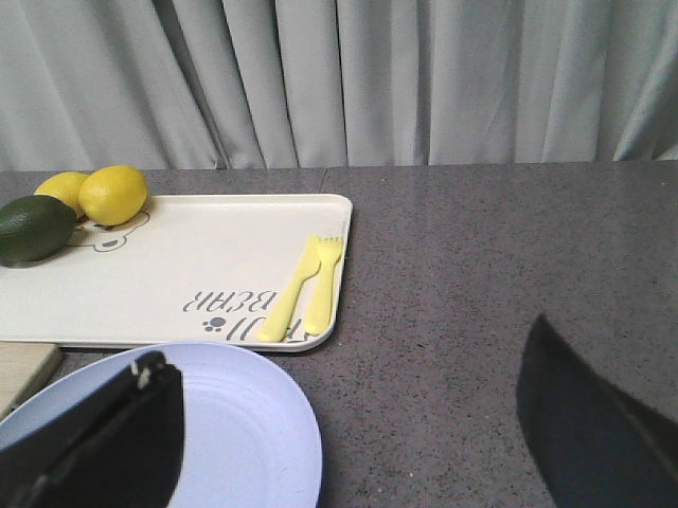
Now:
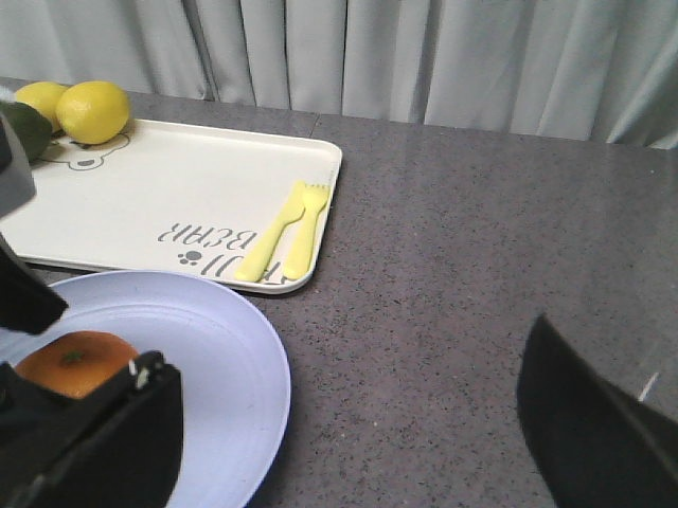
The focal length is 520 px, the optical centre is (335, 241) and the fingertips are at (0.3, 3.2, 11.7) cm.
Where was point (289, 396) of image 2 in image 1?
[321, 453]
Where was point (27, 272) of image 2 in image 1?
[61, 357]
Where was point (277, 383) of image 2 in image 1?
[307, 442]
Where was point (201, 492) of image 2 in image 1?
out of view
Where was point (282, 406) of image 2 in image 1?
[315, 466]
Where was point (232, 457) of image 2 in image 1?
out of view
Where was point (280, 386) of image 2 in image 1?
[311, 445]
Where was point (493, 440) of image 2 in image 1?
[532, 480]
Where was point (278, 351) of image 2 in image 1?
[305, 409]
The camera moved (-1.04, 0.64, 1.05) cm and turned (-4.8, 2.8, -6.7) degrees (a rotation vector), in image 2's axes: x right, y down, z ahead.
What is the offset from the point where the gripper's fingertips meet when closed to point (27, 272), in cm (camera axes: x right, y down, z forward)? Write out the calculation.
Match in image 1: (61, 357)
Lens distortion: small, but the point shifts too little to triangulate reliably
Estimated depth ≈ 28.8 cm
Right of the camera ≈ -16.9 cm
Down from the camera ≈ 1.7 cm
From the fingertips = (right, down, depth) - fingertips = (-16.9, 1.7, 28.8) - (0.3, 3.2, 11.7) = (-17.2, -1.5, 17.1) cm
Would closing now pinch that exact spot? no
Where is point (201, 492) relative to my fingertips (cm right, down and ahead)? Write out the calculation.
Match in image 1: out of view, so can't triangulate
Estimated depth ≈ 28.7 cm
Right of the camera ≈ -7.3 cm
Down from the camera ≈ 13.7 cm
From the fingertips = (right, down, depth) - fingertips = (-7.3, 13.7, 28.7) - (0.3, 3.2, 11.7) = (-7.6, 10.5, 17.0) cm
Would closing now pinch that exact spot? no
